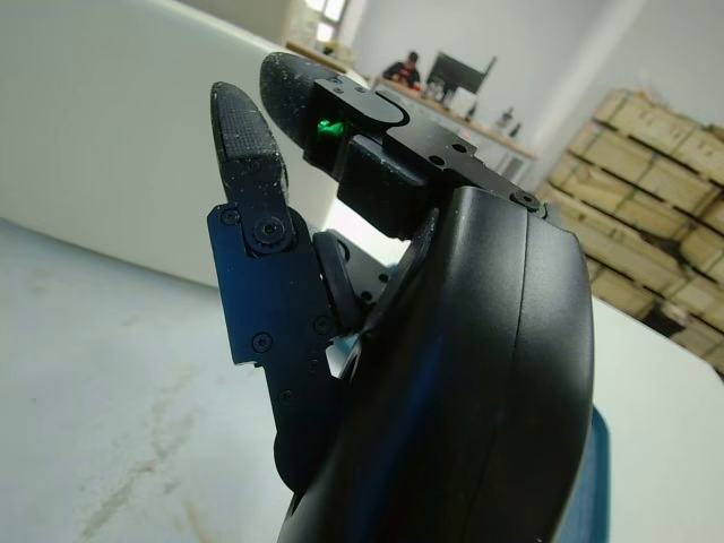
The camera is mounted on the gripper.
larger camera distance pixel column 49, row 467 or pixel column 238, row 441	pixel column 238, row 441
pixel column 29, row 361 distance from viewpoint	11.5 cm
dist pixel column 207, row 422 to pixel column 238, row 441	1.3 cm
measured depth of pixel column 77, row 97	12.3 cm
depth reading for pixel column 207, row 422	12.3 cm
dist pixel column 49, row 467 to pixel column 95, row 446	1.2 cm
